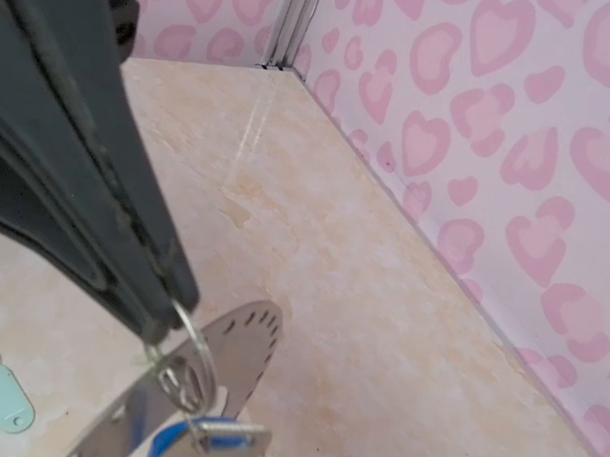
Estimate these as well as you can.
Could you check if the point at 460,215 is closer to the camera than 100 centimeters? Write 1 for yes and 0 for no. 1
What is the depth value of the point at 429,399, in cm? 45.5 centimeters
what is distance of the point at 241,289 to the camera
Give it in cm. 45.2 centimeters
